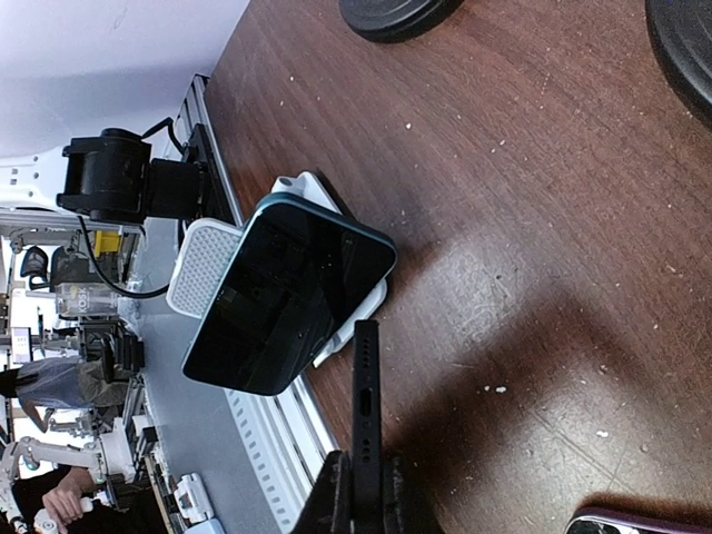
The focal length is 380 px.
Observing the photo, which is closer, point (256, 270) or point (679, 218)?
point (679, 218)

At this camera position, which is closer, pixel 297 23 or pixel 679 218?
pixel 679 218

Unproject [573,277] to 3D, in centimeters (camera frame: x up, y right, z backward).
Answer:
(-0.5, 8.5, -13.5)

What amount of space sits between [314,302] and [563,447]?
0.137 metres

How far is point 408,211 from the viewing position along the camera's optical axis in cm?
19.6

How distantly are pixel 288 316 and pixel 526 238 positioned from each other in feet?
0.401

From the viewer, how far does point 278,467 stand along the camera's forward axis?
10.88 inches

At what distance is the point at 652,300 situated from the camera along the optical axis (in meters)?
0.111

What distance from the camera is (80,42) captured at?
0.339 metres

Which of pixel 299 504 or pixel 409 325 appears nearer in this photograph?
pixel 409 325

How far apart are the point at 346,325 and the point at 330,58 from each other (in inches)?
7.45

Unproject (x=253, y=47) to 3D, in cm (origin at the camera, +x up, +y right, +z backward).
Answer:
(22.9, -11.5, -34.3)

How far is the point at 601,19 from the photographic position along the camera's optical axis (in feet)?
0.388

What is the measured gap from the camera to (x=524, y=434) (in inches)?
5.69

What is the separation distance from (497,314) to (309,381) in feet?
0.488

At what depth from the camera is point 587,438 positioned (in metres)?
0.124

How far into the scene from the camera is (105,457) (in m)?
0.707
